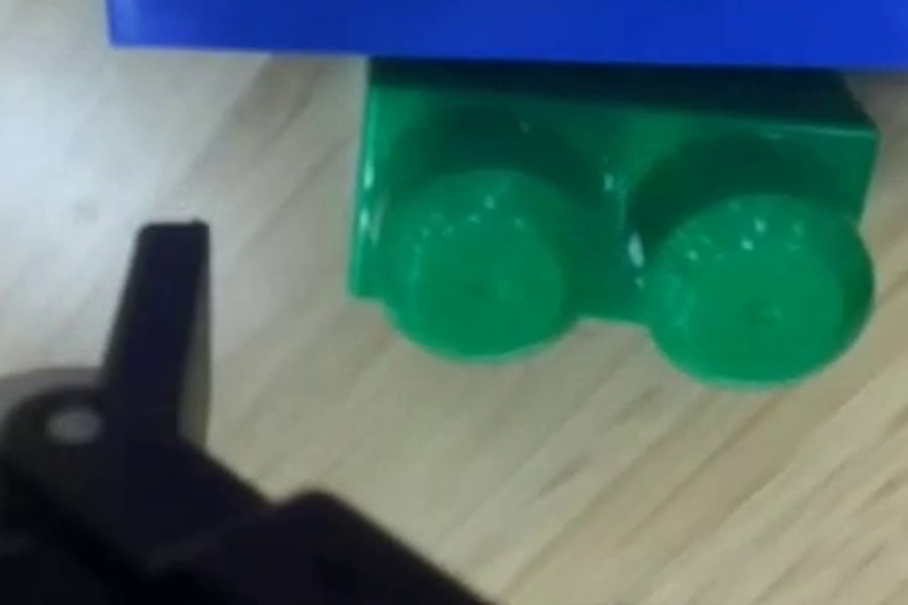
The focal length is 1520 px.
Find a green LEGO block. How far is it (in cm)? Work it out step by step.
Pixel: (583, 193)
Edges: (352, 217), (858, 232)
Apparent size = sqrt((858 - 352)**2 + (232 - 217)**2) = 506 px
Actual size ~ 5.7 cm
Depth = focal length * actual size / apparent size = 1520 * 5.7 / 506 = 17.1 cm
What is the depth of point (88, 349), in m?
0.22
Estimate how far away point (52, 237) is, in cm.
20.9
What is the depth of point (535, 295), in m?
0.17
